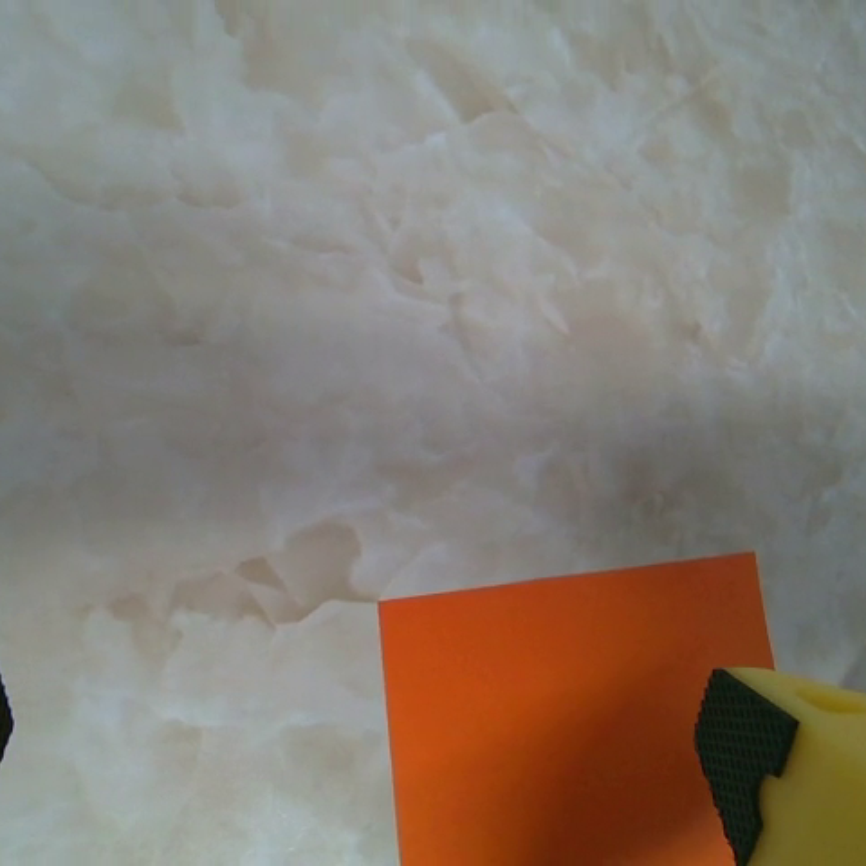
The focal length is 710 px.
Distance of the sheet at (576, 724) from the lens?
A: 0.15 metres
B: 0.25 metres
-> B
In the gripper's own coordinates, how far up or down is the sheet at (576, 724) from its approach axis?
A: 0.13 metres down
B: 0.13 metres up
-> A
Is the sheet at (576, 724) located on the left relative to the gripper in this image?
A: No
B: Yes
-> A
